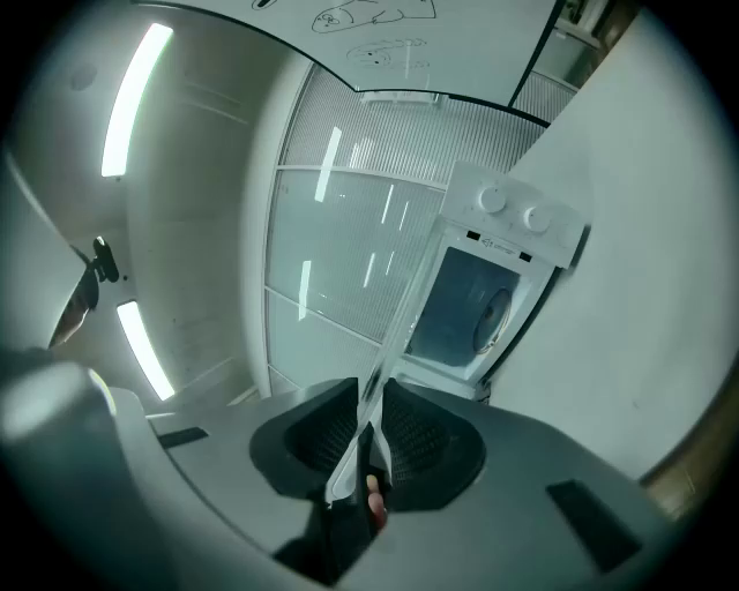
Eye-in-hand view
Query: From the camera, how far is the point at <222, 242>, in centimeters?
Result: 165.8 centimeters
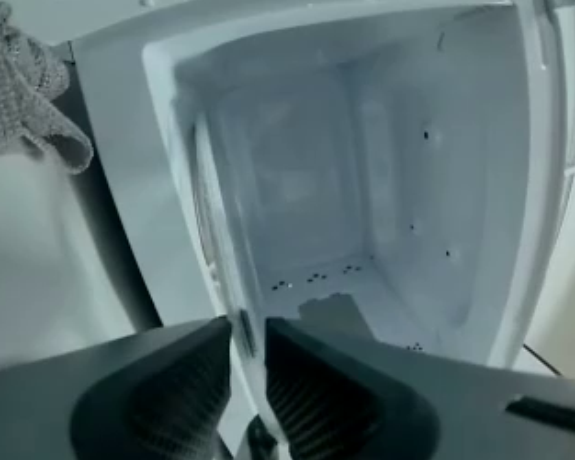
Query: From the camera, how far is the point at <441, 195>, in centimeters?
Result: 23.4 centimeters
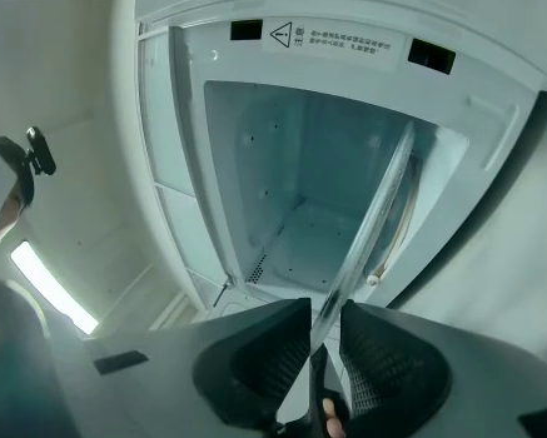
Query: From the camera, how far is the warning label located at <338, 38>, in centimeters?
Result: 6.4 centimeters
